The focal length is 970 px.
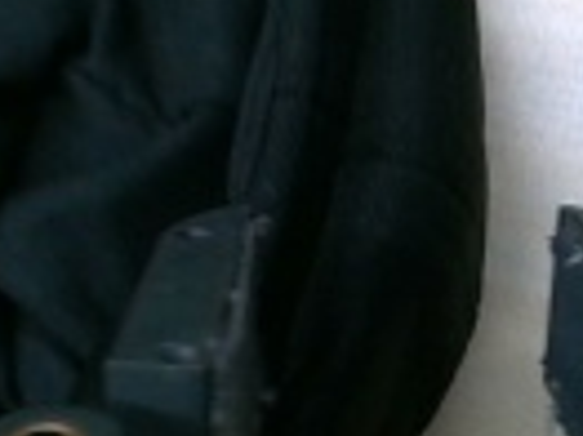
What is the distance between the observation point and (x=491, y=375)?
16.8 centimetres

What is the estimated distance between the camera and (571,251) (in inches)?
3.85

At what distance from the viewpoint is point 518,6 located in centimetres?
18.6

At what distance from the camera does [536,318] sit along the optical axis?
0.551 feet

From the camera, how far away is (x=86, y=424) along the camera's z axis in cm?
7.3

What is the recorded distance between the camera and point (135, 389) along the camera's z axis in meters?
0.074

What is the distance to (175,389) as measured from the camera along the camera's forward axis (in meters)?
0.074

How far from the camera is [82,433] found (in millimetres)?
71
